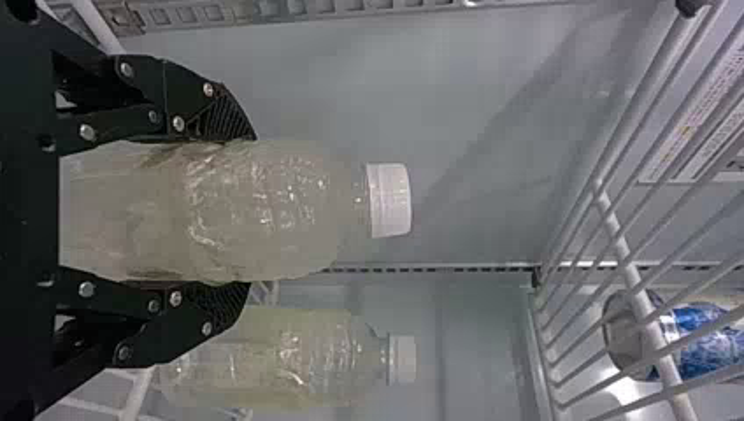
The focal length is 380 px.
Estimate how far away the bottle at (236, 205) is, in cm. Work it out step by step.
True span ≈ 5.3 cm
Edges: (236, 142), (236, 279)
Span in pixels = 279 − 142 = 137 px
Distance = focal length × true span / span in pixels = 380 × 5.3 / 137 = 14.7 cm
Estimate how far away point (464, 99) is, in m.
0.23
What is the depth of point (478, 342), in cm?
39.1
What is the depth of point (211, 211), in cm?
13.7
